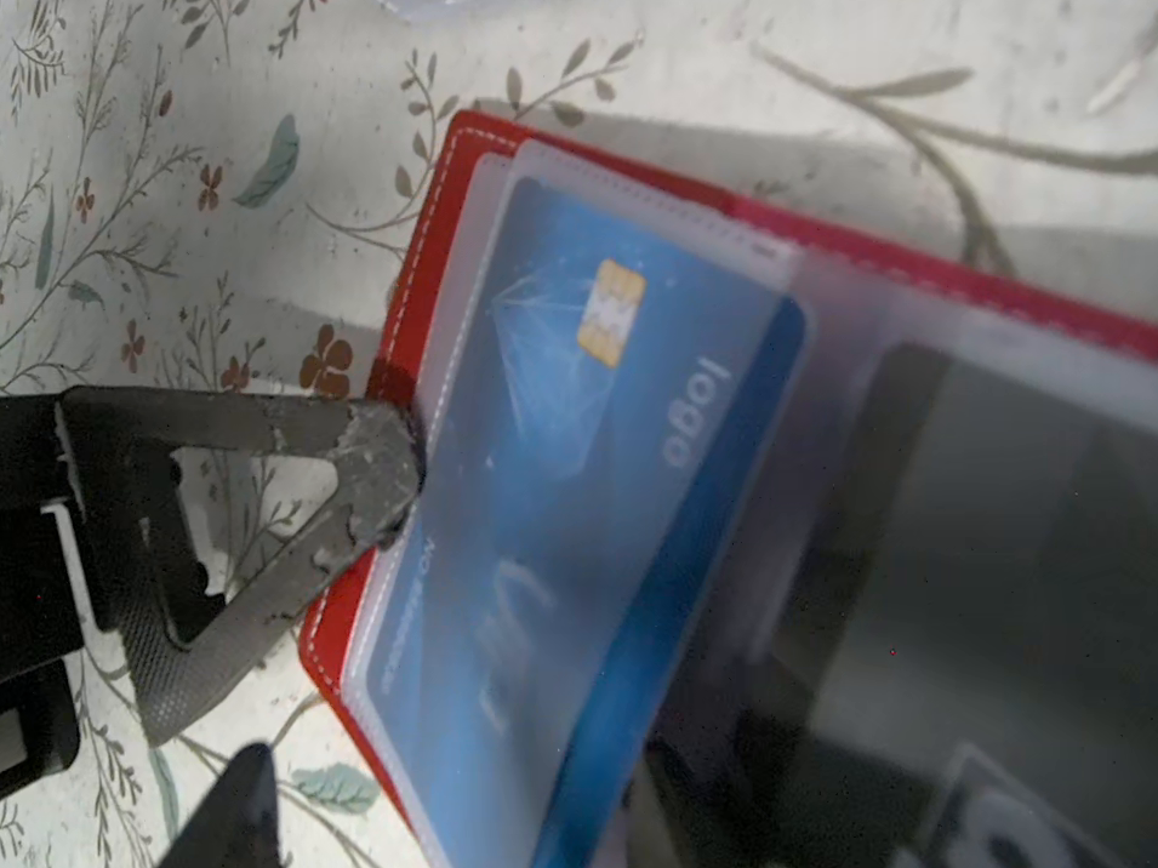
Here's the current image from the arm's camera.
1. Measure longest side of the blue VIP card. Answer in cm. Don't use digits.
eight centimetres
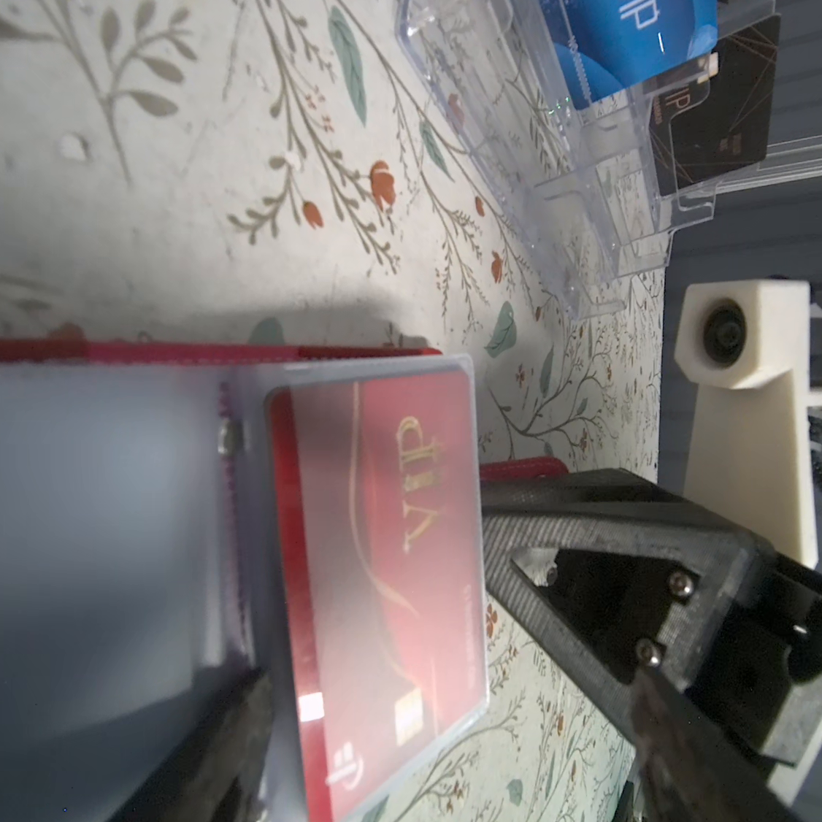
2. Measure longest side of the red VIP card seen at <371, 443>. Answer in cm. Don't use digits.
eight centimetres
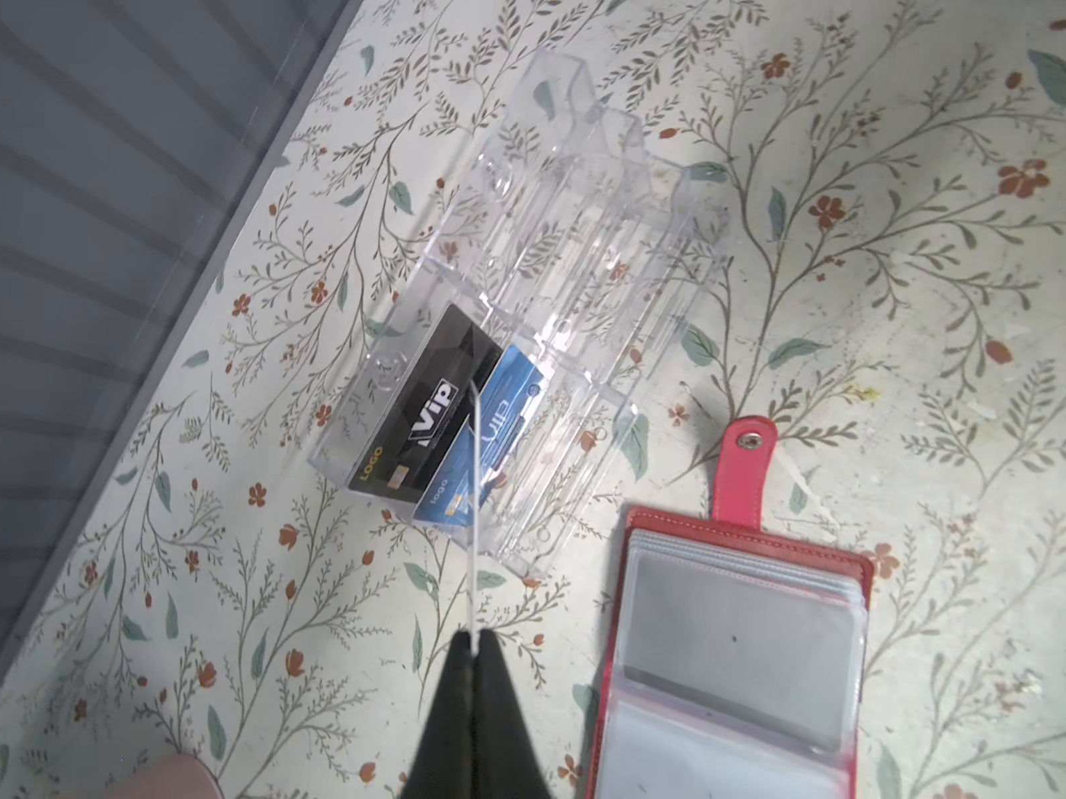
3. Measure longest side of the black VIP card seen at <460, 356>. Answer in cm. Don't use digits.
eight centimetres
